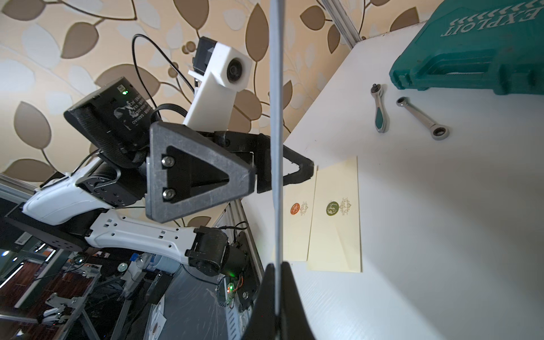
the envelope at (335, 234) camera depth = 35.6 centimeters
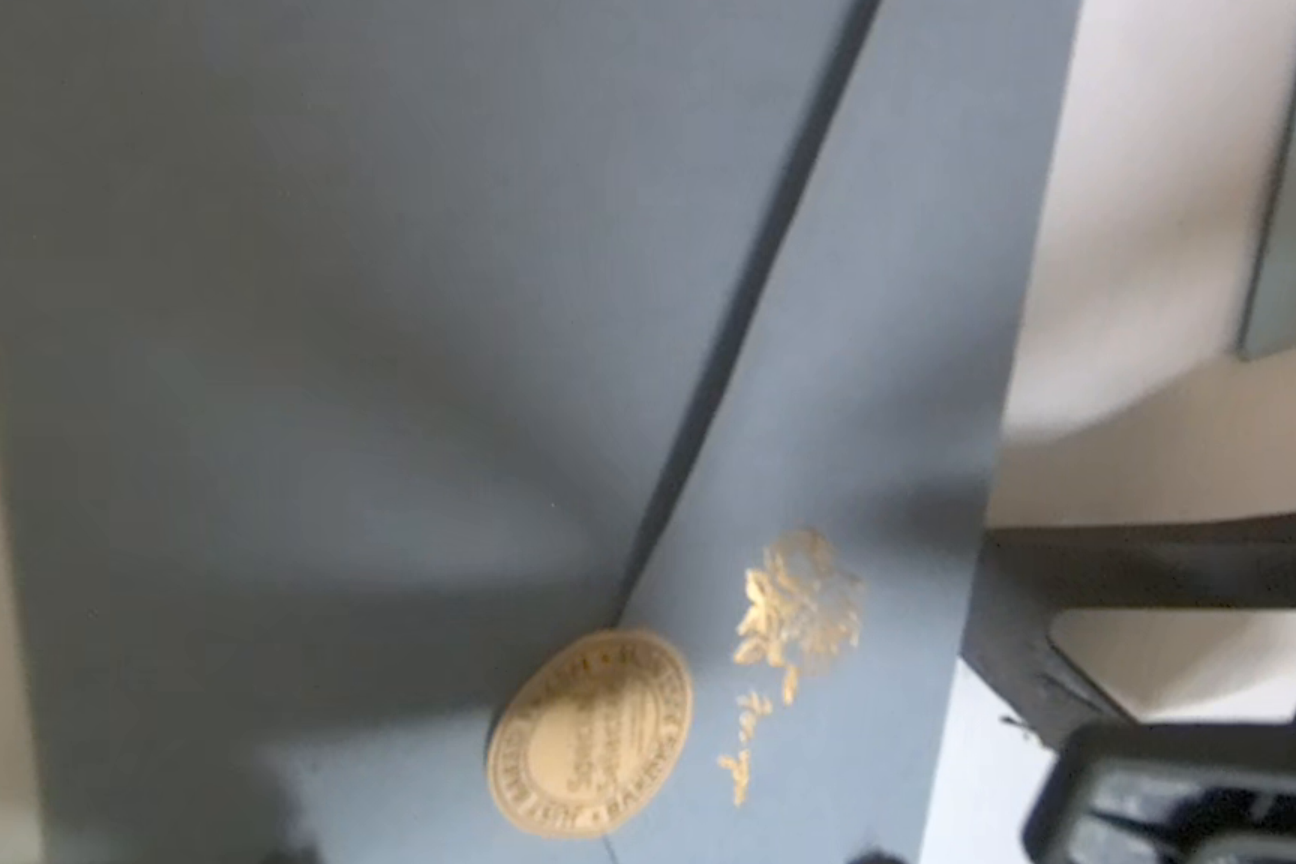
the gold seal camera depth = 11.7 centimeters
